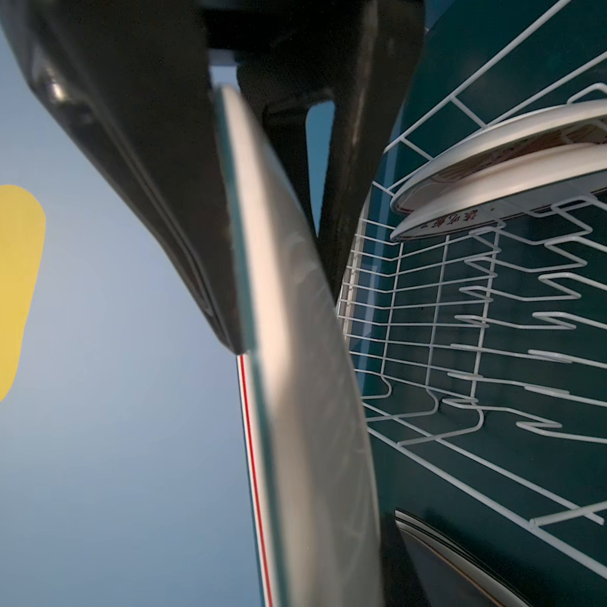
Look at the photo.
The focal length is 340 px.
<question>What left/right and up/down correction puts the large round white plate at (x=535, y=131) dead ahead of the jaws? [millimeters] Don't use digits.</question>
<answer>One hundred one millimetres right / ninety-nine millimetres up</answer>
<question>Straight-line distance, gripper fingertips to the dish rack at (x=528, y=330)? [millimeters] Don't use digits.</question>
<answer>Three hundred seven millimetres</answer>
<question>Along the approach vector, what's the offset from the TCP to the large round white plate at (x=535, y=131)? [millimeters] Don't use digits.</question>
<answer>One hundred forty-five millimetres</answer>
